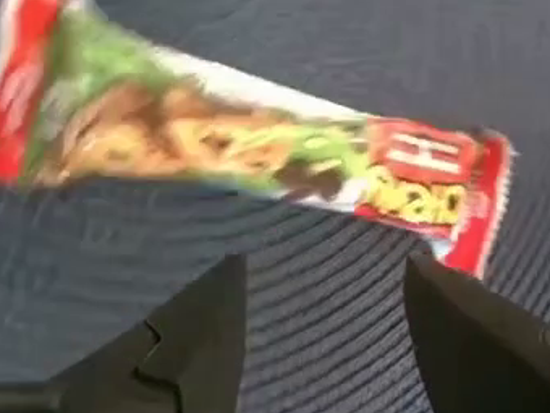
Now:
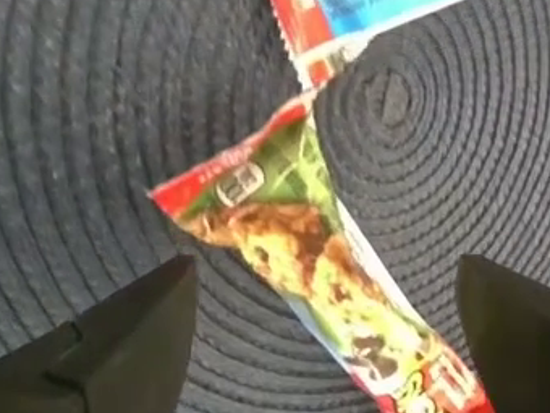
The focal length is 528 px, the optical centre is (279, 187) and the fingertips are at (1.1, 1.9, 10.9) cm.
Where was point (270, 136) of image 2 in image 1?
[42, 43]
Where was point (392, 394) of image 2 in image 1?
[362, 200]
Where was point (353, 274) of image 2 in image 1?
[218, 116]
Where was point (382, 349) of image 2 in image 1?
[311, 167]
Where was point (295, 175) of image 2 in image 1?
[89, 63]
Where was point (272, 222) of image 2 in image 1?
[104, 120]
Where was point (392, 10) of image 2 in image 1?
out of view
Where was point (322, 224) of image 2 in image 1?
[149, 90]
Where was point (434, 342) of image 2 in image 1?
[374, 127]
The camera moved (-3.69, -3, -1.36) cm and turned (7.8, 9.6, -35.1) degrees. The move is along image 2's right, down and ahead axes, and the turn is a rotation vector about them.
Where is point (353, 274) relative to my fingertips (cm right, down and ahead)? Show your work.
Same point in image 1: (218, 116)
Lens distortion: small
With the camera's turn undone = (218, 116) rotated by (-7.8, -9.6, 35.1) degrees = (165, 134)
Disparity in x = 165 - 353 = -188 px
Pixels from centre = 165 - 279 = -114 px
Depth = (focal length * move right - pixels from centre * move ahead) / disparity = (528 * (-3.69) - (-114) * (-1.36)) / (-188) = (-1948.32 - 155.04) / (-188) = -2103.36 / (-188) = 11.2 cm
Right of the camera = (x - centre x) * depth / focal length = (353 - 279) * 11.2 / 528 = 1.6 cm
Down from the camera = (y - centre y) * depth / focal length = (274 - 187) * 11.2 / 528 = 1.8 cm
From the fingertips = (right, down, depth) - fingertips = (1.6, 1.8, 11.2) - (1.1, 1.9, 10.9) = (0.5, -0.1, 0.3) cm
Between the fingers? yes
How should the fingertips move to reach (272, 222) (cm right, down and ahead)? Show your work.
Same point in image 1: (104, 120)
Lens distortion: small
With the camera's turn undone = (104, 120) rotated by (-7.8, -9.6, 35.1) degrees = (64, 67)
Disparity in x = 64 - 272 = -208 px
Pixels from centre = 64 - 279 = -215 px
Depth = (focal length * move right - pixels from centre * move ahead) / disparity = (528 * (-3.69) - (-215) * (-1.36)) / (-208) = (-1948.32 - 292.4) / (-208) = -2240.72 / (-208) = 10.8 cm
Right of the camera = (x - centre x) * depth / focal length = (272 - 279) * 10.8 / 528 = -0.1 cm
Down from the camera = (y - centre y) * depth / focal length = (222 - 187) * 10.8 / 528 = 0.7 cm
From the fingertips = (right, down, depth) - fingertips = (-0.1, 0.7, 10.8) - (1.1, 1.9, 10.9) = (-1.2, -1.2, -0.1) cm
Between the fingers? maybe
